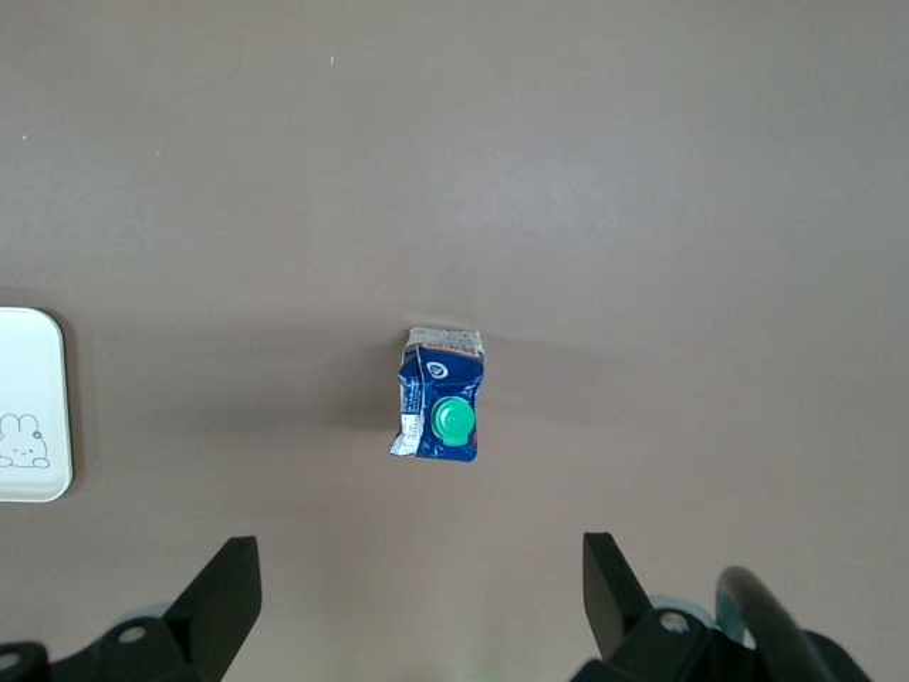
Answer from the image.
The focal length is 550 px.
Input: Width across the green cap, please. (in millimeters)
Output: 32 mm
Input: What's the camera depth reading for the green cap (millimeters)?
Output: 417 mm
